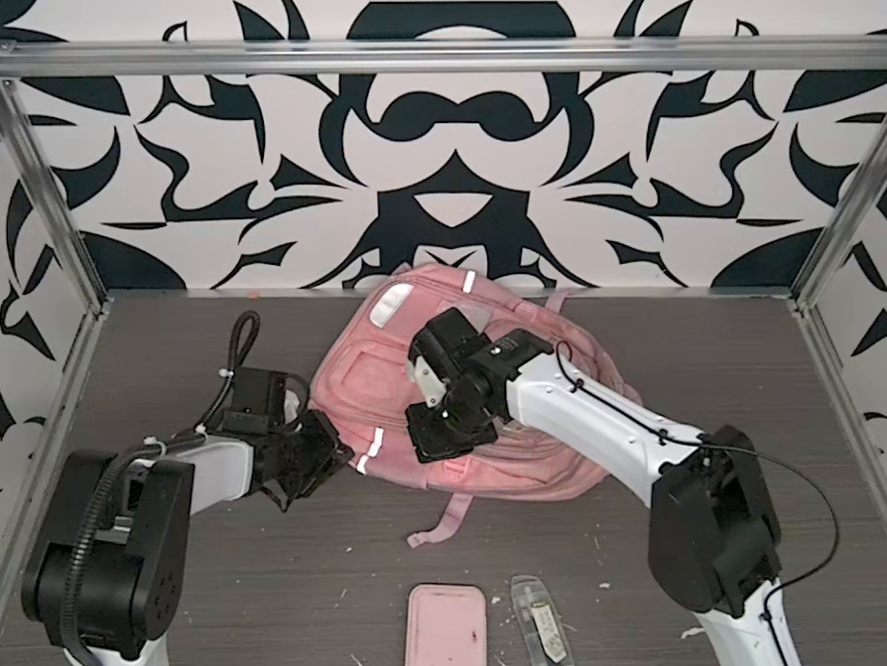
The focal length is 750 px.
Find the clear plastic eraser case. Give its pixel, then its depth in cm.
(537, 612), 88.4 cm
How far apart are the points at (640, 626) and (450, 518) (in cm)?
26.1
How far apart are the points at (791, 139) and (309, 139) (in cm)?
69.3
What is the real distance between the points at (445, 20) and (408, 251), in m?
0.371
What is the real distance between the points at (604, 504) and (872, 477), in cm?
40.9
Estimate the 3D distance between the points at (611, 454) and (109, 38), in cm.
81.0
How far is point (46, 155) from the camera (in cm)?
107.7
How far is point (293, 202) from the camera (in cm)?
113.9
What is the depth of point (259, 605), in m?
0.911
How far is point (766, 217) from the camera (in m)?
1.180
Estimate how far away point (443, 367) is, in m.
0.806
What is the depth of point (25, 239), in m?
1.094
